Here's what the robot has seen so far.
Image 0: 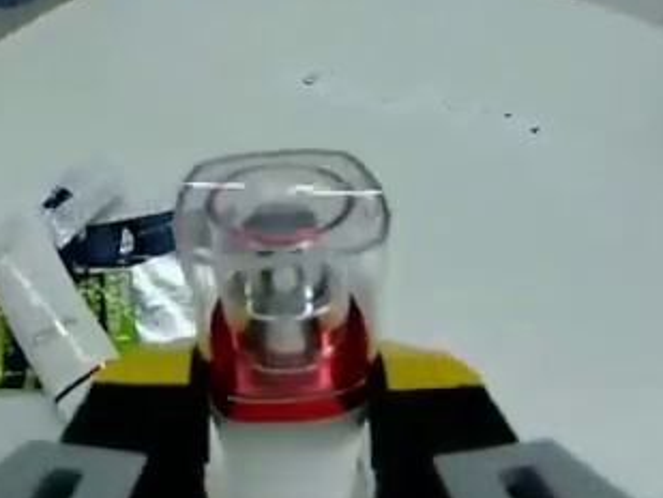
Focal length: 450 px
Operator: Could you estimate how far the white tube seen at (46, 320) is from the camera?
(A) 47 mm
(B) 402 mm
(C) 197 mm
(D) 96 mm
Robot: C
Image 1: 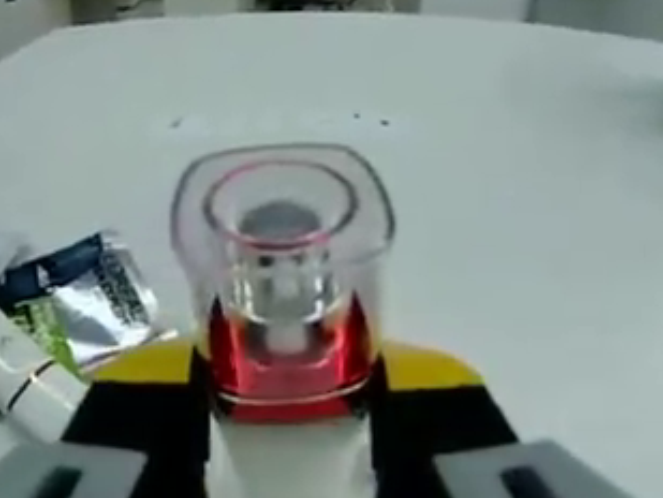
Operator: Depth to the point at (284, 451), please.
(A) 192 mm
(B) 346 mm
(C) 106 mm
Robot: C
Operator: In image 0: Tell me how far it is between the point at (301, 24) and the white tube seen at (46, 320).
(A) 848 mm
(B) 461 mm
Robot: B
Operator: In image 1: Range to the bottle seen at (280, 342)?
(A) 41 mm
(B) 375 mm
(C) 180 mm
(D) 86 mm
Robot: D
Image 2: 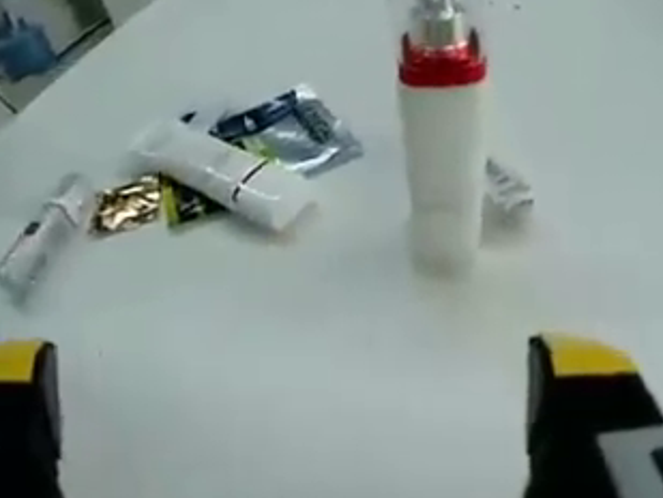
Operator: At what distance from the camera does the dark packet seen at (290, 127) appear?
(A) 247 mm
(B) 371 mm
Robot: B
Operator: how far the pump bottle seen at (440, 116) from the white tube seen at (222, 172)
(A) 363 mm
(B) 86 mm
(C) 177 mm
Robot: C
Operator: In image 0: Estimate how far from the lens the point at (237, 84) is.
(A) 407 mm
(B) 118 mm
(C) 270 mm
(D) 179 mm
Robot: A
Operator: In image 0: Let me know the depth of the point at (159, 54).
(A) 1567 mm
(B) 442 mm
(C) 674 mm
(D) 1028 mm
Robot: B
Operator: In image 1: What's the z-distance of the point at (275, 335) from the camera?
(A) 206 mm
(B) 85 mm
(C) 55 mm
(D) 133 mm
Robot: B
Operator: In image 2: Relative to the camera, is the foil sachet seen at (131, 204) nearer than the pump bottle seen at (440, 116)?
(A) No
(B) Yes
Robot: A
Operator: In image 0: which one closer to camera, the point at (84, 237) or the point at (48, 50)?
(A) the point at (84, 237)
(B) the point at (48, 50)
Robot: A
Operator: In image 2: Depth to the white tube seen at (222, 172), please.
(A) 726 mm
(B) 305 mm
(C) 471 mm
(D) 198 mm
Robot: B
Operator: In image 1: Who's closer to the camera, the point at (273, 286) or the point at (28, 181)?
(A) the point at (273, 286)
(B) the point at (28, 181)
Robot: A
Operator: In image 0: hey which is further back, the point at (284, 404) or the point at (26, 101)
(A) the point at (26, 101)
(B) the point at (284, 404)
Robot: A
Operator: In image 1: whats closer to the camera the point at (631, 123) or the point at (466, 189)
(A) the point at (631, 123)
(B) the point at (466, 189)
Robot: B
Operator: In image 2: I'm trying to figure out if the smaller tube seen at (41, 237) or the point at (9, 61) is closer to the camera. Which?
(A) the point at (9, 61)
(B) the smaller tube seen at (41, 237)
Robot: B
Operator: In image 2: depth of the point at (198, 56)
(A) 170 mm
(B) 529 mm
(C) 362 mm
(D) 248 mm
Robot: B
